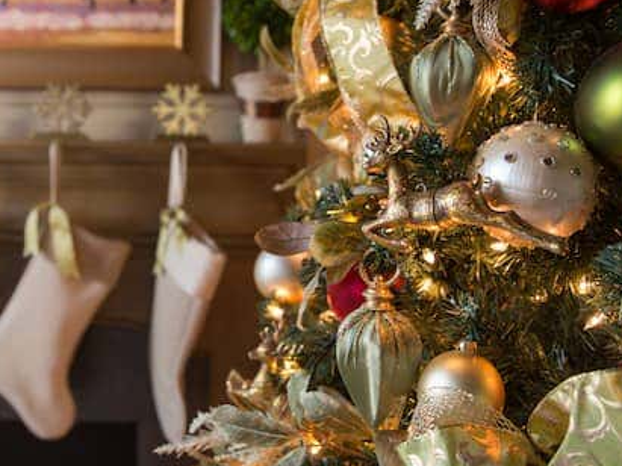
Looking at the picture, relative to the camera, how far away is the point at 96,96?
1927 mm

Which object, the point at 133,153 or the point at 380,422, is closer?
the point at 380,422

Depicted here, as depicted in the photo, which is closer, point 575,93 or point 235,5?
point 575,93

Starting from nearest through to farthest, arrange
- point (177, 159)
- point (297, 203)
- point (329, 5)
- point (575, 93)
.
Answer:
point (575, 93) < point (329, 5) < point (297, 203) < point (177, 159)

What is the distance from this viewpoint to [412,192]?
786 millimetres

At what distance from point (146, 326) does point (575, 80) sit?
1299mm

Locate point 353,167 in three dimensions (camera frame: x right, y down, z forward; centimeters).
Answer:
(5, -8, 112)

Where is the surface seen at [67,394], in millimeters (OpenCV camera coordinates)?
(-514, 341, 1791)

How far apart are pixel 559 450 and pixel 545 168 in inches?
8.6

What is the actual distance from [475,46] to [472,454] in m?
0.36

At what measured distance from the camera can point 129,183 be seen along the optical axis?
1.85 meters

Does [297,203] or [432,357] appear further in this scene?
[297,203]

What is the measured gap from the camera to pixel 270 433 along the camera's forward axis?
0.91m

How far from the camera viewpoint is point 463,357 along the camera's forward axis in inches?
30.6

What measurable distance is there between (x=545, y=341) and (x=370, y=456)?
207 millimetres

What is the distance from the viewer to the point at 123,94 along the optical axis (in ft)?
6.34

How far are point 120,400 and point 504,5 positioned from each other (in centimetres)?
135

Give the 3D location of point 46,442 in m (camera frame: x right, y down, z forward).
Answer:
(-0.65, 0.52, 2.09)

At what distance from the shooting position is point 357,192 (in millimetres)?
870

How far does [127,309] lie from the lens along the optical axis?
188 centimetres

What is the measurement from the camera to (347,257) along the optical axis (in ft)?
2.85

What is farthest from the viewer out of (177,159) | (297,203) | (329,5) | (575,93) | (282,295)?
(177,159)

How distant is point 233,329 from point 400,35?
1.05 meters
